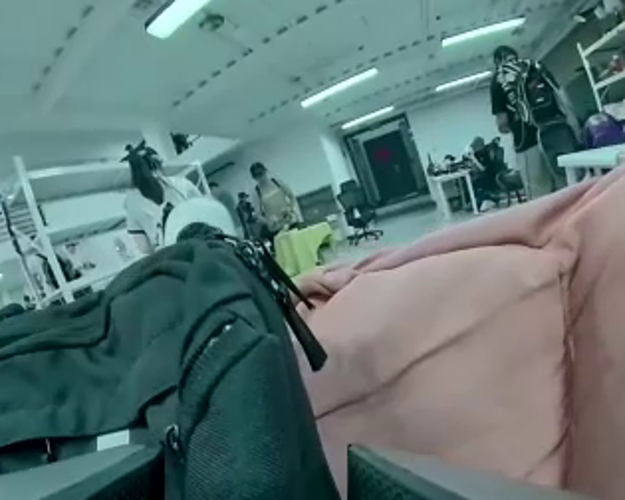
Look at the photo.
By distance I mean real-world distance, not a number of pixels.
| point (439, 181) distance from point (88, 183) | 4.70 m. |
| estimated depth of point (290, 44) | 3.29 m. |
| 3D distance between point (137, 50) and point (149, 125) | 1.21 m. |
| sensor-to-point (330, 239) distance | 3.04 m. |
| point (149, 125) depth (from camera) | 3.34 m. |
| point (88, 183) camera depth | 2.14 m. |
